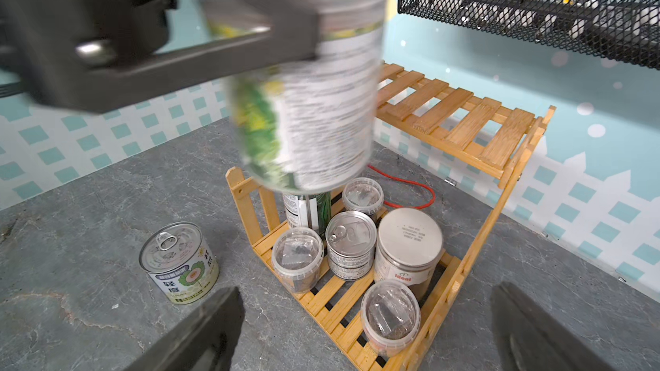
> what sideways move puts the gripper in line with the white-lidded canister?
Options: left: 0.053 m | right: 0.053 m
right: 0.053 m
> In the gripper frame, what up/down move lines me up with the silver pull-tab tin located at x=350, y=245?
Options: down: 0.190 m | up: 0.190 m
down: 0.190 m
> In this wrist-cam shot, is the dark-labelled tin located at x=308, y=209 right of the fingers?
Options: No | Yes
No
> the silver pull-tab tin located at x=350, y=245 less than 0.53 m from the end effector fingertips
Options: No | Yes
Yes
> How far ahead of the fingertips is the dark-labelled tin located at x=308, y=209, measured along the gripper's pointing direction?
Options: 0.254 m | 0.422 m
0.254 m
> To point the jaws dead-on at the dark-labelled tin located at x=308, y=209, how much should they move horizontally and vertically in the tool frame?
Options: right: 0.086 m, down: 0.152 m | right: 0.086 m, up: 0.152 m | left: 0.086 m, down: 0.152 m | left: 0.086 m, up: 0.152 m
left: 0.086 m, down: 0.152 m
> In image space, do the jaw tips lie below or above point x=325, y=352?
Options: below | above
above
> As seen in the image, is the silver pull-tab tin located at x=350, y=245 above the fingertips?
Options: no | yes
yes
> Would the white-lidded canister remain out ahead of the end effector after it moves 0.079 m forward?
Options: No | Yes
Yes
